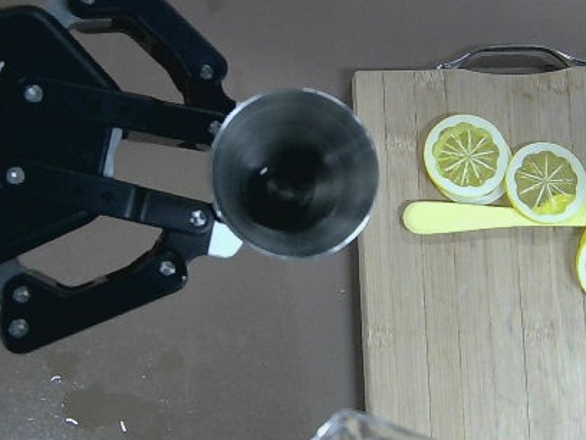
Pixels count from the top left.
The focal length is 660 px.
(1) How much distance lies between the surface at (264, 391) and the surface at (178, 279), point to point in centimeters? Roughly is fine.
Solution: 26
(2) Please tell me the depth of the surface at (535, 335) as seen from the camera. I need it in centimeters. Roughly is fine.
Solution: 46
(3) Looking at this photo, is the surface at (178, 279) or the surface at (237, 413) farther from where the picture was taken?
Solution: surface at (237, 413)
